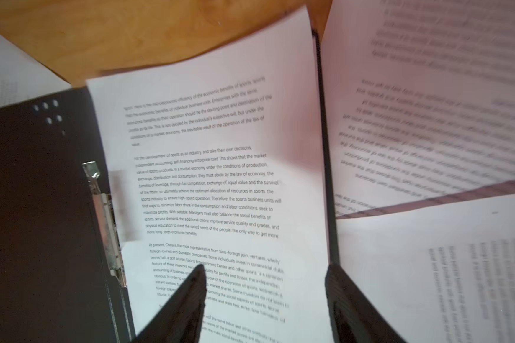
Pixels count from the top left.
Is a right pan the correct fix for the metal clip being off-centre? No
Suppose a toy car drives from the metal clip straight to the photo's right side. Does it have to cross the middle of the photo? Yes
